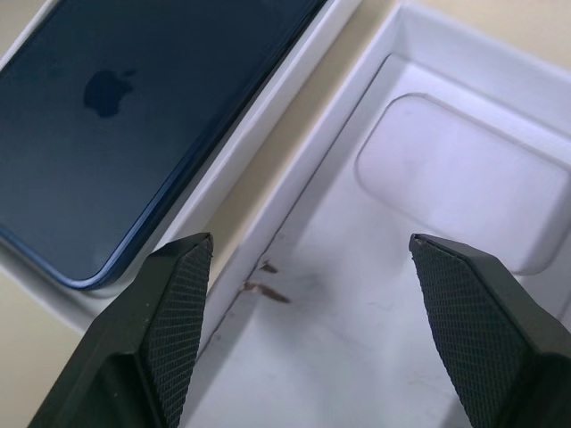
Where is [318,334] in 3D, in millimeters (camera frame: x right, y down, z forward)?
(13, 41, 120)

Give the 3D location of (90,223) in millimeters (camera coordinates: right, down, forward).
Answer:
(-62, 3, 114)

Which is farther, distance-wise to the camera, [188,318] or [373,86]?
[373,86]

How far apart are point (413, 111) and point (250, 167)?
6.5cm

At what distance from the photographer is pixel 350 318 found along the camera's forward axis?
4.70 inches

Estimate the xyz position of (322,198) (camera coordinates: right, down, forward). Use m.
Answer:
(0.015, -0.005, 0.128)

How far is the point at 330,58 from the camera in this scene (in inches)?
5.34

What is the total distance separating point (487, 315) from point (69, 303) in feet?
0.41

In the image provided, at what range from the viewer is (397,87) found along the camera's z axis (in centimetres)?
13.3

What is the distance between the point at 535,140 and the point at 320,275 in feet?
0.30

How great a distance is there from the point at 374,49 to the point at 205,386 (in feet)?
0.44

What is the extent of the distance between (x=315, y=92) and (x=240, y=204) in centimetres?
5.2

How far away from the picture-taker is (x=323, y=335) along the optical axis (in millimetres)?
119

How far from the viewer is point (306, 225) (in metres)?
0.13

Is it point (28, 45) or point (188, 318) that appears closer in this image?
point (188, 318)

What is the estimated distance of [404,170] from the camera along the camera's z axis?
0.13 metres

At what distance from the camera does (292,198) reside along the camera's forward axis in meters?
0.13

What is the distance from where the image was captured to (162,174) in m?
0.12

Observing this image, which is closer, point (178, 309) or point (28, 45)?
point (178, 309)

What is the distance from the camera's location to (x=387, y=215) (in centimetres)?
12.5

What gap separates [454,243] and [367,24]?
9.4 cm
